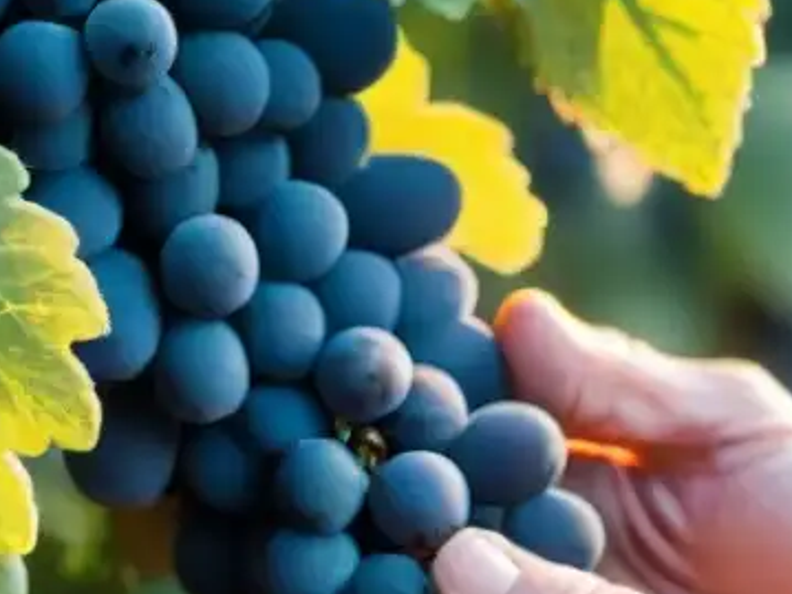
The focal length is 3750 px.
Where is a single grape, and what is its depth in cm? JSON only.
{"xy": [338, 34], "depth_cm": 78.4}
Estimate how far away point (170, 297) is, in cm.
77.1
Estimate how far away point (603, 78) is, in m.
0.823
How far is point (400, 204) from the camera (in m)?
0.808
